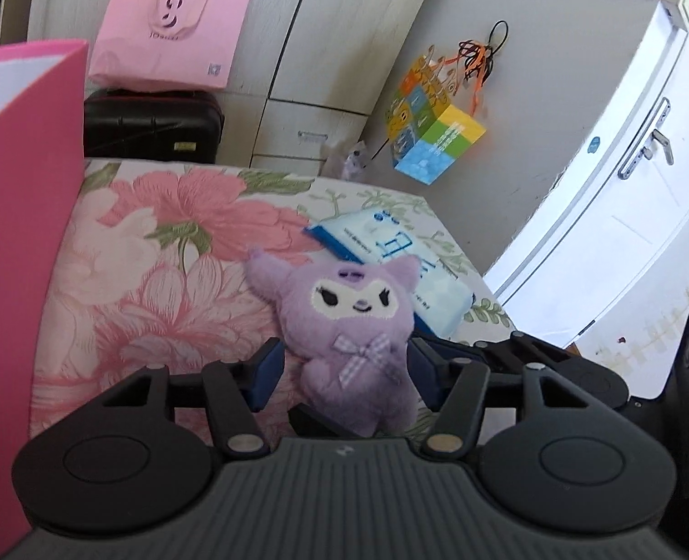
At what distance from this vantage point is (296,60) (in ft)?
2.481

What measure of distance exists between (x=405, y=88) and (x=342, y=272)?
0.714 m

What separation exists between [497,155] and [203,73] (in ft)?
2.042

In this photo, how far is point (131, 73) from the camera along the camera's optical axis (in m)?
0.484

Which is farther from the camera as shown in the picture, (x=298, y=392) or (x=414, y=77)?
(x=414, y=77)

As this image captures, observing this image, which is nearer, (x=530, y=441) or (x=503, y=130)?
(x=530, y=441)

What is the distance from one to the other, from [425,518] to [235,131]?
987mm

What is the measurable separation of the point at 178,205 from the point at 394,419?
0.199 metres

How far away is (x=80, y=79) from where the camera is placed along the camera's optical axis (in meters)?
0.133

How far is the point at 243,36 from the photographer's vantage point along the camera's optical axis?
0.646m

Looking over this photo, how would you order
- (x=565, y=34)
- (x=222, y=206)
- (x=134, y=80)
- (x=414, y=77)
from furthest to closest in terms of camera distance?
(x=414, y=77) > (x=134, y=80) > (x=565, y=34) > (x=222, y=206)

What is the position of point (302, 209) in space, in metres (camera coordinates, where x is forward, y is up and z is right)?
(0.273, 0.058, -0.035)

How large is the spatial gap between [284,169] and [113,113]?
1.971 ft

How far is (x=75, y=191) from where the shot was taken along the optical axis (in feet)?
0.580

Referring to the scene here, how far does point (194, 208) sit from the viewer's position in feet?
0.740

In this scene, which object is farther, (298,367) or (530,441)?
(298,367)

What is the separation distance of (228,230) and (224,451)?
18.9 cm

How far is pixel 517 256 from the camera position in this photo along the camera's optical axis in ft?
2.068

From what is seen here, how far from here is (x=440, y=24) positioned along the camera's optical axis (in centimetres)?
70.9

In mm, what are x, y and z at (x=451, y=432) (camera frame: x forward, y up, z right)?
(64, -32, 22)

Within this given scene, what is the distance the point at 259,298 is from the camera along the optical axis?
19.7cm

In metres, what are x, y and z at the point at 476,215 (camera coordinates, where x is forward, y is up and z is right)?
(0.664, 0.132, 0.276)

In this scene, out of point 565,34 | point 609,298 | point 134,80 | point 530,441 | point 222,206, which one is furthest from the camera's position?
point 609,298
